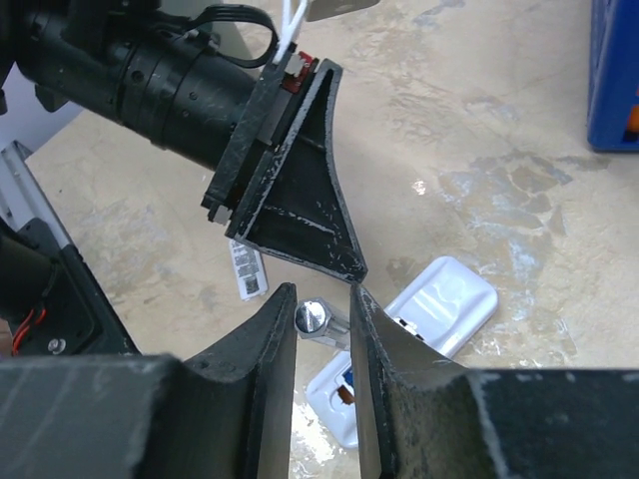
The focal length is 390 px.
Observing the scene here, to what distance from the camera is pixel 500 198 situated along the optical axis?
282 millimetres

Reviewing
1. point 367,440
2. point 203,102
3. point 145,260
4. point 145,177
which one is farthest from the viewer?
point 145,177

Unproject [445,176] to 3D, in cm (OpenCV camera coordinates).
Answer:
(9.2, -5.4, 30.6)

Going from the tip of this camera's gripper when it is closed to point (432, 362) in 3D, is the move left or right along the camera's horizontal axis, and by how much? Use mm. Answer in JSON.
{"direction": "right", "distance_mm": 22}

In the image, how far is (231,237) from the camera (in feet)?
0.66

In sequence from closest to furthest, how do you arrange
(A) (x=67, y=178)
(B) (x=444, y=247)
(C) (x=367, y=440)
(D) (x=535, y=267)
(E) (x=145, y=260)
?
1. (C) (x=367, y=440)
2. (D) (x=535, y=267)
3. (B) (x=444, y=247)
4. (E) (x=145, y=260)
5. (A) (x=67, y=178)

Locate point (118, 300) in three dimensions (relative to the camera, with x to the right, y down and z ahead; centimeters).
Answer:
(-18.8, 5.0, 35.1)

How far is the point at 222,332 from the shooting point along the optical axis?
0.30 m

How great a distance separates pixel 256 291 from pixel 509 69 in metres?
0.29

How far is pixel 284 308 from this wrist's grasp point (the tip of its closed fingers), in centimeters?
3.8

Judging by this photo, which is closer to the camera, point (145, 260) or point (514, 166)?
point (514, 166)

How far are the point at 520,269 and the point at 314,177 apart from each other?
15.0cm

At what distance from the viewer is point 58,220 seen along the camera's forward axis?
1.435 feet

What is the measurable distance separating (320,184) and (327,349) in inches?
4.71

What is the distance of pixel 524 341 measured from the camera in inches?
9.19

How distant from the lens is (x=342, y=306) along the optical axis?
28.1 centimetres

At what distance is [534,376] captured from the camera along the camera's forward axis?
0.03 m

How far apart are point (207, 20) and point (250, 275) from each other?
0.617 ft

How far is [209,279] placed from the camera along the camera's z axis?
1.082ft

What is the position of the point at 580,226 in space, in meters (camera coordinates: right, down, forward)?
(0.166, -0.013, 0.255)

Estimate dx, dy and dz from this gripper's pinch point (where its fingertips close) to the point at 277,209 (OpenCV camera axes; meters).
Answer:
(-0.025, -0.037, 0.057)

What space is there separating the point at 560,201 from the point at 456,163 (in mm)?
79

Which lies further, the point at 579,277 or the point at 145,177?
the point at 145,177

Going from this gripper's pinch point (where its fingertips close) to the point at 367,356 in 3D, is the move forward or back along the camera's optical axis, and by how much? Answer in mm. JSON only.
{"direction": "back", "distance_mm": 60}

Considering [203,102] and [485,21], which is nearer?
[203,102]

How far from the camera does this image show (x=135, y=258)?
36.9 cm

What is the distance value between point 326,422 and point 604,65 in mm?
257
